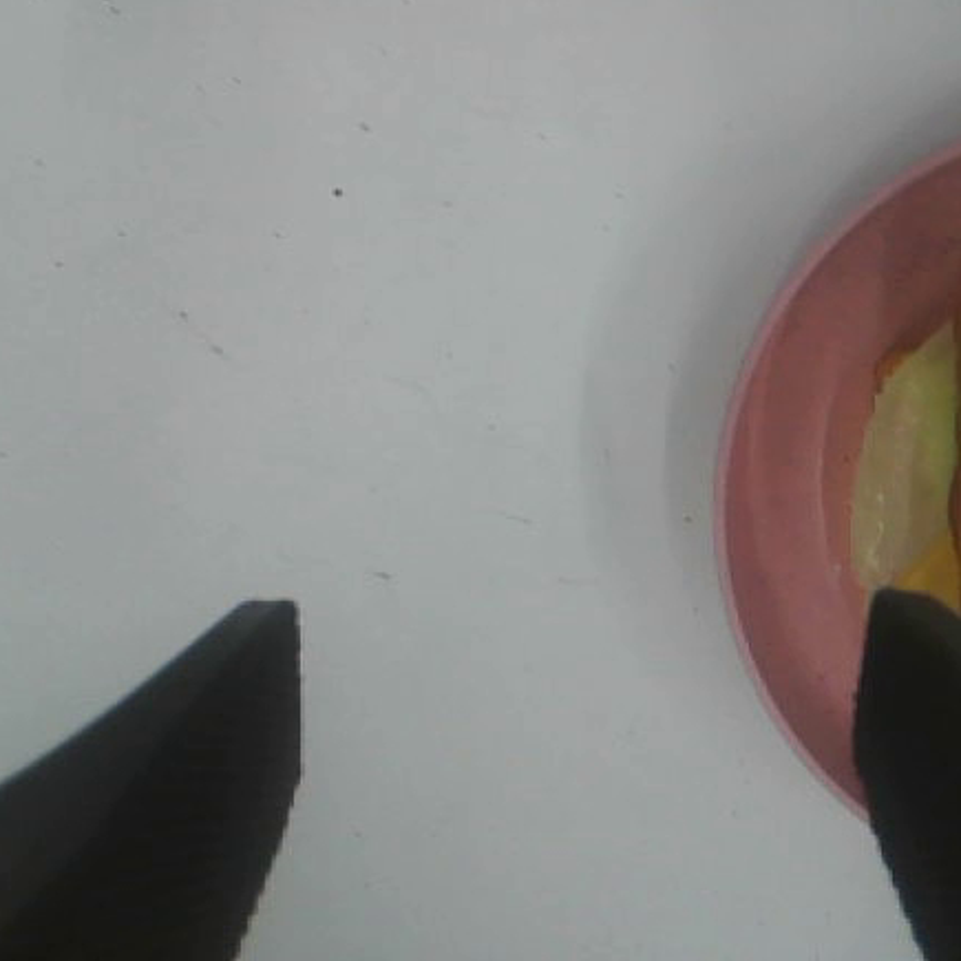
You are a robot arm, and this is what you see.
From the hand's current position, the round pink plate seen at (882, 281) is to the right.
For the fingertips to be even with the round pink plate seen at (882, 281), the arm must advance 18.1 centimetres.
